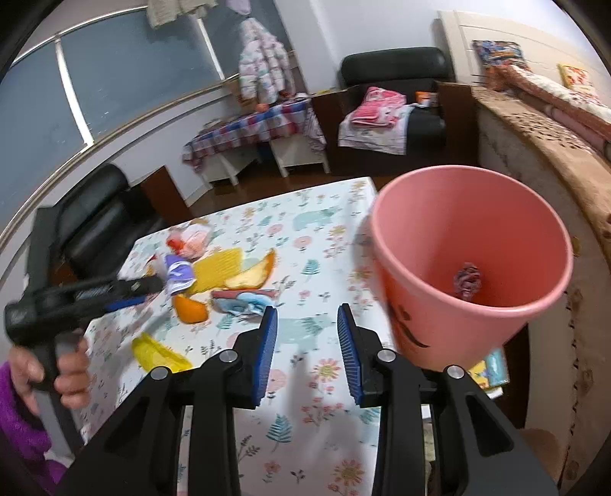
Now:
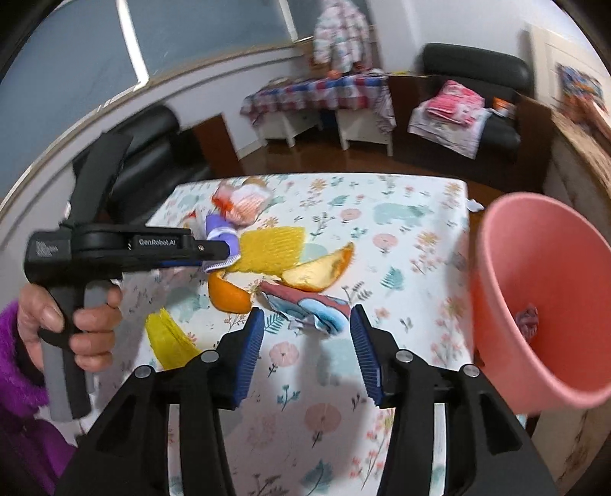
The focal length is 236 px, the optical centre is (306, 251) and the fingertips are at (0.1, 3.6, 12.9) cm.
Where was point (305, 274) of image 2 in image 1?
[243, 280]
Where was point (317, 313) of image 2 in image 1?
[251, 301]
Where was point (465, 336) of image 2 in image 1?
[373, 292]
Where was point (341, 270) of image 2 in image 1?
[269, 270]
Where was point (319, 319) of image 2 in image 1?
[253, 305]
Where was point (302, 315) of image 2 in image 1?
[243, 308]
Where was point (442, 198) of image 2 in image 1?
[349, 196]
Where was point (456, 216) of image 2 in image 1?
[359, 207]
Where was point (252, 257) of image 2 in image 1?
[205, 278]
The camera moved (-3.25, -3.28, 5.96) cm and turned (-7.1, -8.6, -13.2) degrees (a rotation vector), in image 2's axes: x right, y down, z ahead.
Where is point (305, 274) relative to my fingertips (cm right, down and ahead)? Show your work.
In image 1: (243, 280)
Lens distortion: small
Without the rotation = (243, 280) rotated by (7.1, 8.6, 13.2) degrees = (278, 240)
Disparity in y = 240 - 274 = -34 px
Pixels from centre = 240 - 251 = -11 px
Depth = (focal length * move down - pixels from centre * move ahead) / disparity = (236 * (-3.28) - (-11) * 5.96) / (-34) = (-774.08 - (-65.56)) / (-34) = -708.52 / (-34) = 20.8 cm
Right of the camera = (x - centre x) * depth / focal length = (305 - 306) * 20.8 / 236 = -0.1 cm
Down from the camera = (y - centre y) * depth / focal length = (274 - 251) * 20.8 / 236 = 2.0 cm
Offset = (right, down, depth) - fingertips = (-0.1, 2.0, 20.8) - (0.1, 3.6, 12.9) = (-0.2, -1.6, 7.9) cm
Is that point where the fingertips would close? no
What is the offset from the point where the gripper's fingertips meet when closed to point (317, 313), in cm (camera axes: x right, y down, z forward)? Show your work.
In image 1: (251, 301)
Lens distortion: small
Without the rotation = (251, 301) rotated by (7.1, 8.6, 13.2) degrees = (281, 261)
Disparity in y = 261 - 313 = -52 px
Pixels from centre = 261 - 251 = 10 px
Depth = (focal length * move down - pixels from centre * move ahead) / disparity = (236 * (-3.28) - 10 * 5.96) / (-52) = (-774.08 - 59.6) / (-52) = -833.68 / (-52) = 16.0 cm
Right of the camera = (x - centre x) * depth / focal length = (317 - 306) * 16.0 / 236 = 0.7 cm
Down from the camera = (y - centre y) * depth / focal length = (313 - 251) * 16.0 / 236 = 4.2 cm
Offset = (right, down, depth) - fingertips = (0.7, 4.2, 16.0) - (0.1, 3.6, 12.9) = (0.6, 0.6, 3.1) cm
Is that point where the fingertips would close? no
